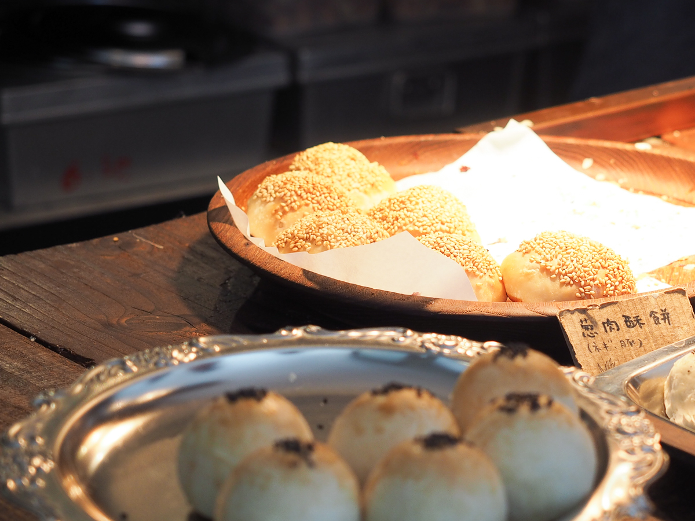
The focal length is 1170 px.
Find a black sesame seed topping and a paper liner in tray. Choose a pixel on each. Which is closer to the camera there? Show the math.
Black sesame seed topping: pixel (525, 400), depth ≈ 51.7 cm
Paper liner in tray: pixel (376, 263), depth ≈ 75.7 cm
Compare the depths: 51.7 < 75.7
Answer: black sesame seed topping
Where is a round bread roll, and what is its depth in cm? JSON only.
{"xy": [564, 270], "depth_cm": 76.7}
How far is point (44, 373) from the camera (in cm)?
71.0
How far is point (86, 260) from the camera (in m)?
0.868
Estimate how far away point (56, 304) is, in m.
0.796
